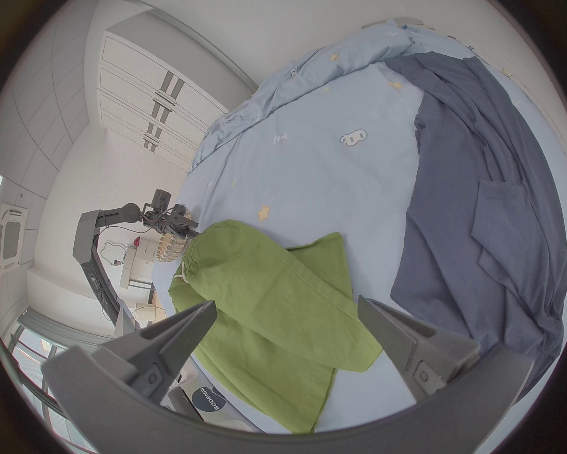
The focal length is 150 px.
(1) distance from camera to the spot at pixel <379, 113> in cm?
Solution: Its depth is about 22.4 centimeters.
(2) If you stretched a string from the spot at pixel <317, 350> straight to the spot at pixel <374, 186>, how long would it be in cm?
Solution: They're about 22.6 centimeters apart.
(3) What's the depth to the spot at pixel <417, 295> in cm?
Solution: Roughly 11.5 centimeters from the viewpoint.
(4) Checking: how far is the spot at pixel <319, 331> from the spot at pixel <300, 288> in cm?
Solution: 5.7 centimeters or so.
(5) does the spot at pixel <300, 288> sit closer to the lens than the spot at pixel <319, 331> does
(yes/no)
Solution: no
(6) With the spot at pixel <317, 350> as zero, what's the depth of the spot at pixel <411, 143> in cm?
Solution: Roughly 3.1 centimeters farther from the camera.
